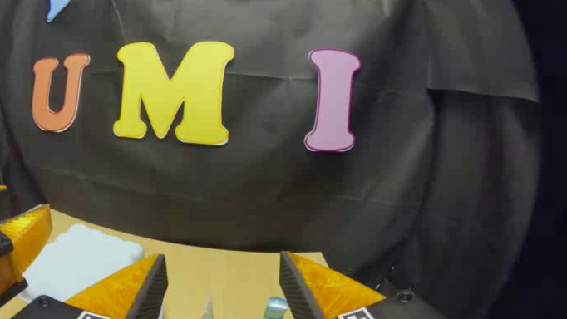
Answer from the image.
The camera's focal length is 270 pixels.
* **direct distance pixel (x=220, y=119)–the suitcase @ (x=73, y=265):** 631 mm
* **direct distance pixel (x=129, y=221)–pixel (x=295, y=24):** 918 mm
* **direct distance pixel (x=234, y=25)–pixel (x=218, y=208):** 645 mm
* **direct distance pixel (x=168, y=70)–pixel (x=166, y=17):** 205 mm
